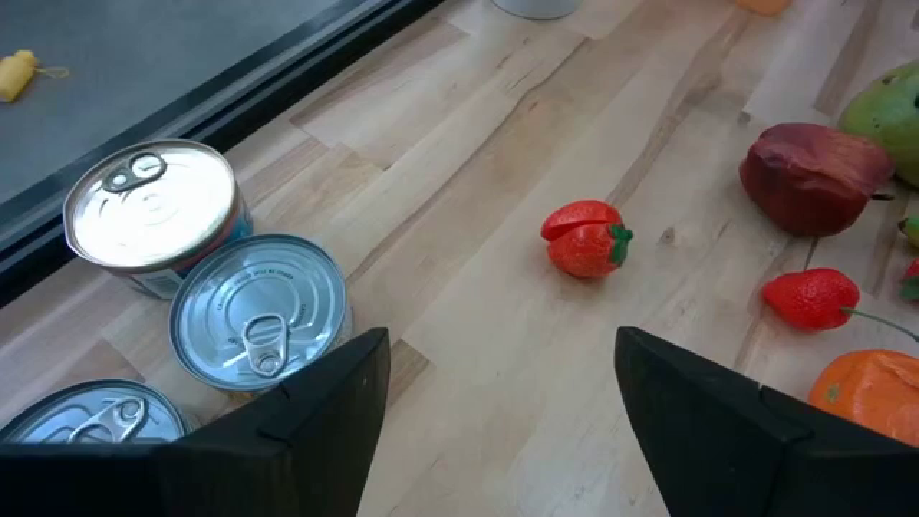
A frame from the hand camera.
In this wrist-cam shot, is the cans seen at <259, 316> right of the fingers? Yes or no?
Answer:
No.
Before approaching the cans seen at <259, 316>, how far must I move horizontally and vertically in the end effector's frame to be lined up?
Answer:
Left by 112 mm; down by 48 mm.
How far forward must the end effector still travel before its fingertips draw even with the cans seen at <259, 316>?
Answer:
110 mm.
